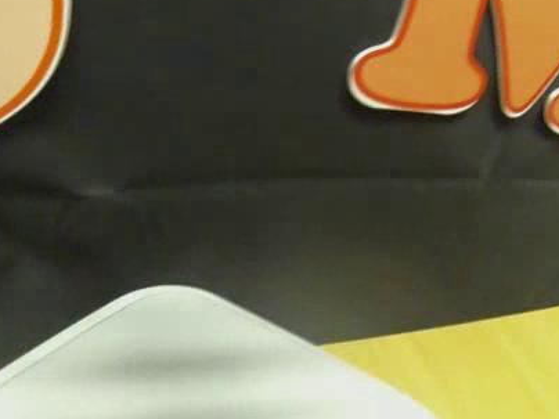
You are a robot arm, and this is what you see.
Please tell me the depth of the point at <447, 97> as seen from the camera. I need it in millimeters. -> That's 321 mm.
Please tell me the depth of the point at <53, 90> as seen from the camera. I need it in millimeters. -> That's 238 mm.
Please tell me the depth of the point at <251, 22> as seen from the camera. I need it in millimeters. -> That's 251 mm.
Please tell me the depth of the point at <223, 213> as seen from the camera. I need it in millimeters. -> That's 342 mm.
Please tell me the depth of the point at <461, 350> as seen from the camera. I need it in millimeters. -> That's 620 mm.
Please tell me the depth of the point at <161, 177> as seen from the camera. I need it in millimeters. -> That's 304 mm.
